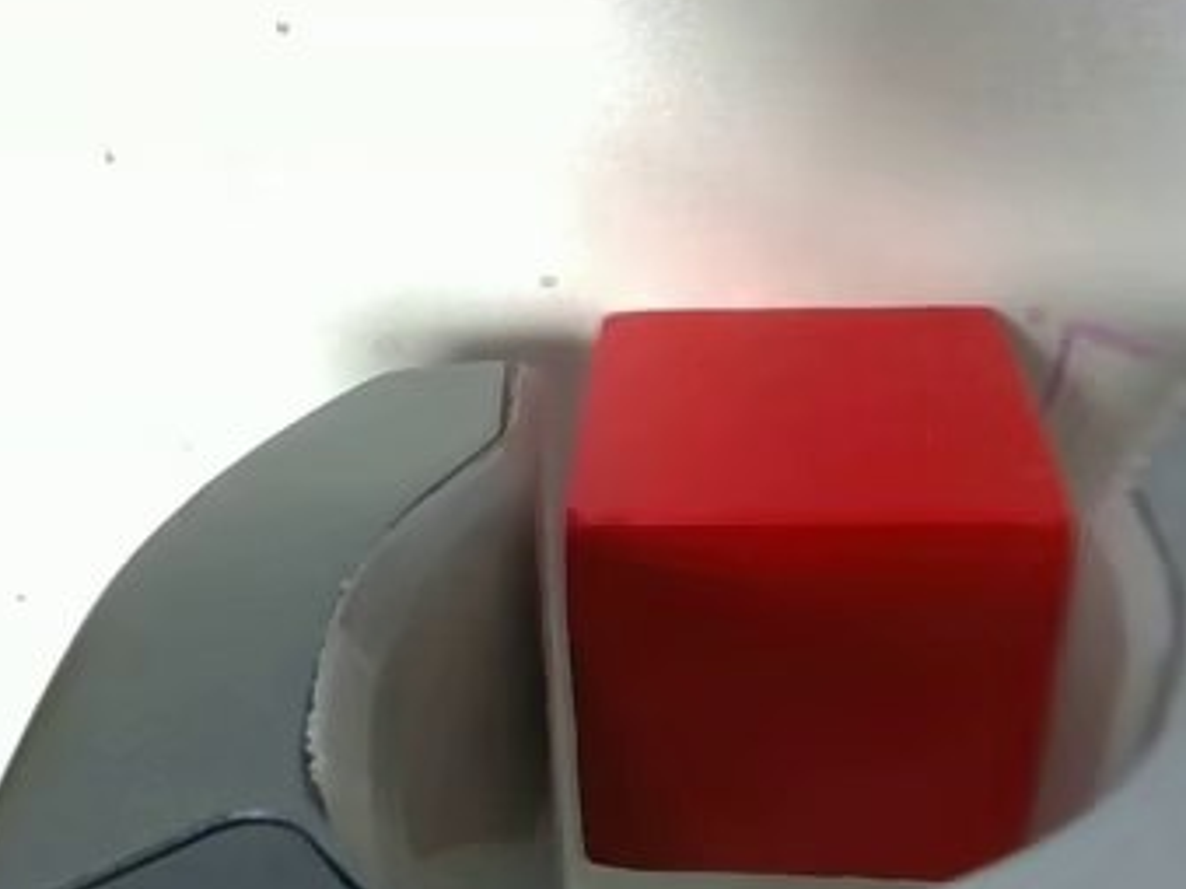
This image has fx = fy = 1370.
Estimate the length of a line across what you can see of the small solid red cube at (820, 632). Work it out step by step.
True size ≈ 5.2 cm
Opposite edges: (820, 309), (820, 873)
Size in the image = 873 − 309 = 564 px
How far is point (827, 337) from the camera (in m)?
0.129
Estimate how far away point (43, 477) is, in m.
0.160
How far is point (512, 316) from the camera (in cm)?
14.0
